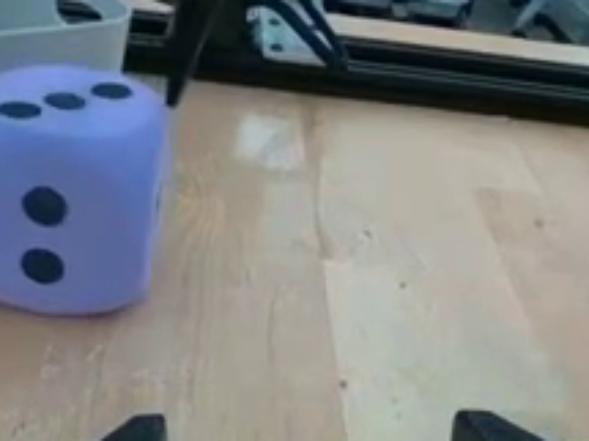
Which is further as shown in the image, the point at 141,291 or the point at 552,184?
the point at 552,184

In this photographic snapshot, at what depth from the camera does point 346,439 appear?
0.323 metres

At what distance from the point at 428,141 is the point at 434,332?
21.0 centimetres

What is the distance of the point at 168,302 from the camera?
37.8cm

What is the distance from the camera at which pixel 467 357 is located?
0.381m

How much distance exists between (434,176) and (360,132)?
6.3 cm

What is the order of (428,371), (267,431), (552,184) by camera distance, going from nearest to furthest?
(267,431), (428,371), (552,184)

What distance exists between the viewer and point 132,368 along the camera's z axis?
33.8cm

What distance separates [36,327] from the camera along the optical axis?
0.349 metres

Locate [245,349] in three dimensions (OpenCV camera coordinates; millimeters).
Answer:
(-21, 53, 360)

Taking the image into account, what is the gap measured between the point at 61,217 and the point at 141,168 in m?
0.038

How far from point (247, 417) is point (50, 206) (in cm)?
10.9

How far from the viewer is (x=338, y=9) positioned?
7.248 ft

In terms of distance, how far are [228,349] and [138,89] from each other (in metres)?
0.115

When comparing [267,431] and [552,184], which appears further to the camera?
[552,184]

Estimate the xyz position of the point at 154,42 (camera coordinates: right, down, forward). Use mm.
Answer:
(-99, -123, 622)

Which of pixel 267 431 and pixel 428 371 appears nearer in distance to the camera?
pixel 267 431

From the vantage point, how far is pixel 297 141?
0.546 m

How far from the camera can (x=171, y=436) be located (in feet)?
1.012

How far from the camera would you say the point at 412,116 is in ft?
1.984

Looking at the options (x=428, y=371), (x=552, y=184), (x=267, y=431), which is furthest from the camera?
(x=552, y=184)

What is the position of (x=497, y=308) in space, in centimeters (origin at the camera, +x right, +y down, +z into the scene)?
(9.3, 4.2, 41.9)

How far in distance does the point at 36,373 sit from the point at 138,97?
0.119 metres
